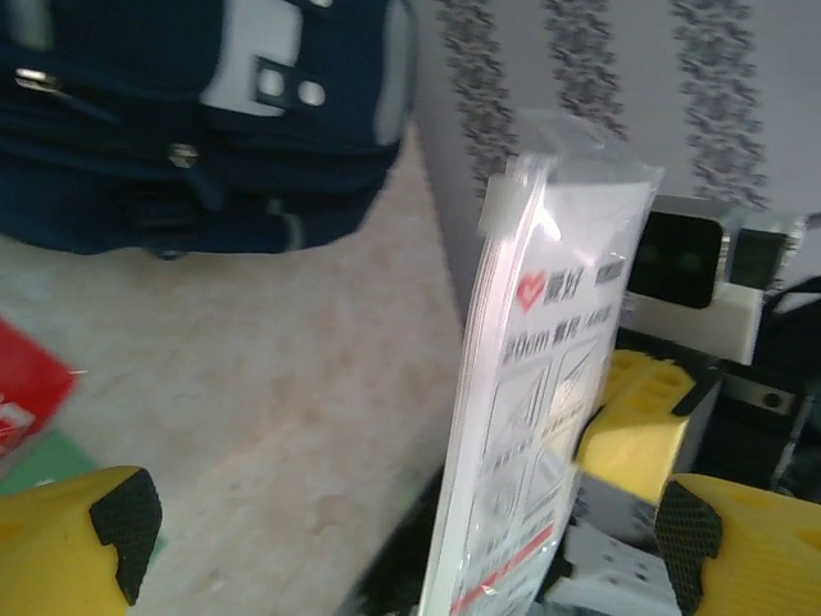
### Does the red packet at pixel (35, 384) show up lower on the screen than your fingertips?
No

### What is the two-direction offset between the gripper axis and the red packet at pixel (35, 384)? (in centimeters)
17.2 cm left; 6.0 cm down

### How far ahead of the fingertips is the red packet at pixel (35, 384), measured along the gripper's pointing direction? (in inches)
About 4.8 in

